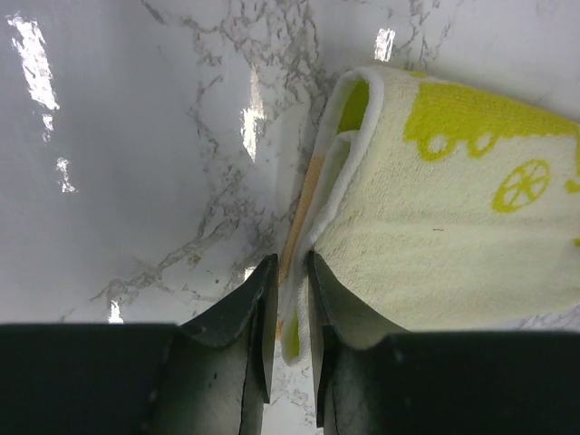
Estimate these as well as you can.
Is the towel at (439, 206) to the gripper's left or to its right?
right

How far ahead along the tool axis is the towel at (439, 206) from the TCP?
2.0 centimeters

